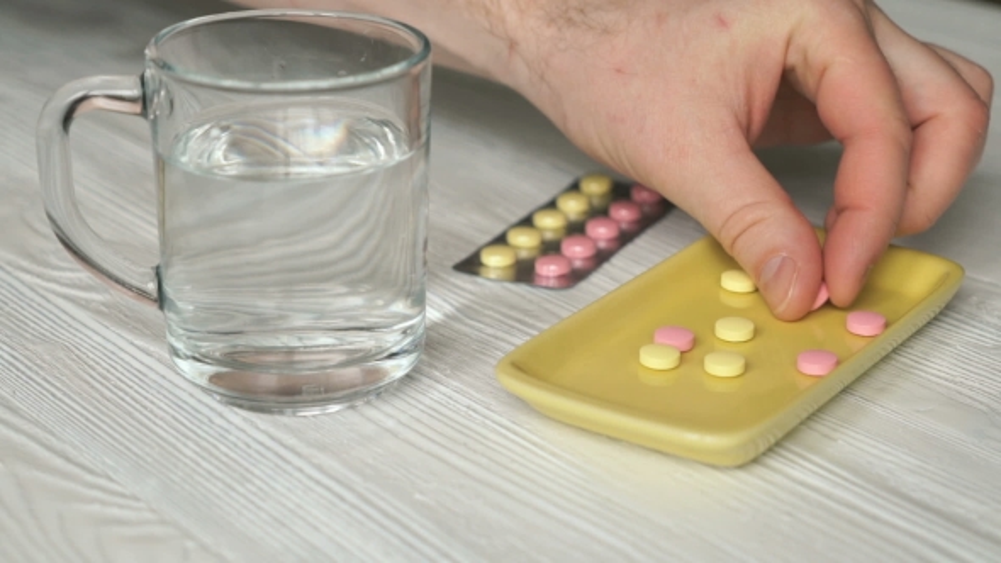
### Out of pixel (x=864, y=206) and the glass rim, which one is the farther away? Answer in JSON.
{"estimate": "pixel (x=864, y=206)"}

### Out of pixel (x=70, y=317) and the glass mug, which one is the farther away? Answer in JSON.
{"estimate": "pixel (x=70, y=317)"}

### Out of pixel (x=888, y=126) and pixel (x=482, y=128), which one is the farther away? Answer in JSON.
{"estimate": "pixel (x=482, y=128)"}

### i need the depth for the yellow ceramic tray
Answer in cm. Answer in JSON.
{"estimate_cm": 53.9}

